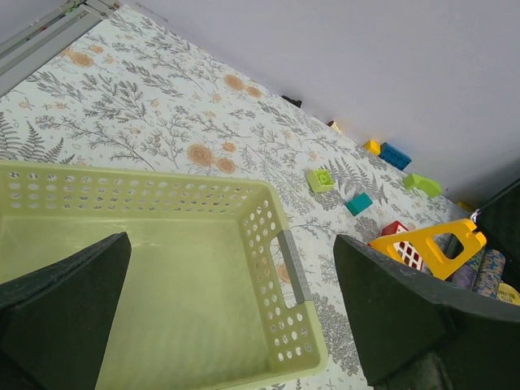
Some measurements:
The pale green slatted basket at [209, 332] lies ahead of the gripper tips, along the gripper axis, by 4.8 cm.
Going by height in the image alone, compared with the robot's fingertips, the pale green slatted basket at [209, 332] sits lower.
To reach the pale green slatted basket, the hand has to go left.
